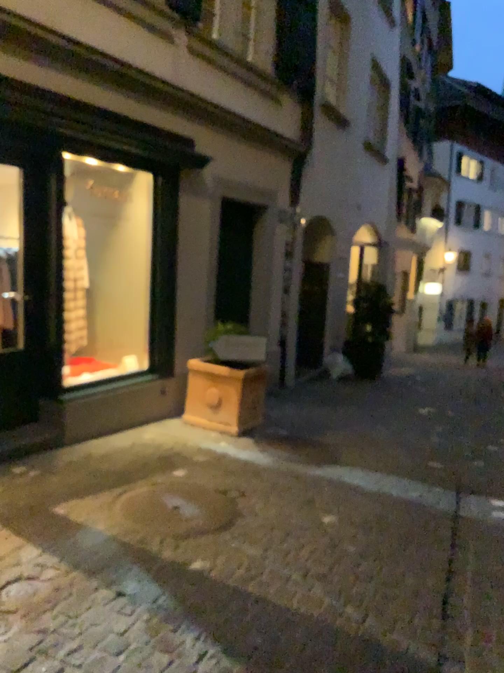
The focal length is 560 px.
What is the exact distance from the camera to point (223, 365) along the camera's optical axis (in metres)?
4.98

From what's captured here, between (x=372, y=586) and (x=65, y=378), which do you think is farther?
(x=65, y=378)

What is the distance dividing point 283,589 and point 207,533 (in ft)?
1.96

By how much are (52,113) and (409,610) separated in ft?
11.5

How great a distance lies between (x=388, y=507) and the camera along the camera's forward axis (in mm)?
3492

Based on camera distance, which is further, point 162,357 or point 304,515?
point 162,357

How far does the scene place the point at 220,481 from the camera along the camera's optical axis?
3.72 meters

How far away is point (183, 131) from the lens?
4.86 metres

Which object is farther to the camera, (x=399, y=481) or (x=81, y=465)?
(x=399, y=481)

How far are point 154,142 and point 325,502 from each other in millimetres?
2989

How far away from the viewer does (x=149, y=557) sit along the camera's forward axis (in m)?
2.61

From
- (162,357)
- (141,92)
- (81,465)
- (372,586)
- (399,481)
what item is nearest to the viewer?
(372,586)

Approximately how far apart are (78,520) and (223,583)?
915mm

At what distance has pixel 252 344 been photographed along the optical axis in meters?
4.97

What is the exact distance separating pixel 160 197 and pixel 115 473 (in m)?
2.26

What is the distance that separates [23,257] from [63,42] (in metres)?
1.46

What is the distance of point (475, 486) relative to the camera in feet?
13.2

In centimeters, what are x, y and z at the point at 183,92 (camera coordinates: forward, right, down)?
(475, -57, -199)

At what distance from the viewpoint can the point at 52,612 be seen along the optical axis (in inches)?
84.1

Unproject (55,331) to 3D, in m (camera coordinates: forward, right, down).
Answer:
(4.17, -1.45, 0.02)

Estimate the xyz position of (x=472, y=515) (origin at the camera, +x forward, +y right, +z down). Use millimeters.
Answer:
(3502, 1377, 1155)

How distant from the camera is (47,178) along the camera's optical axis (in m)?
3.99

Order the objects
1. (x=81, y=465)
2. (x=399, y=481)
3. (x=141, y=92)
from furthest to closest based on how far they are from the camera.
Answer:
(x=141, y=92)
(x=399, y=481)
(x=81, y=465)
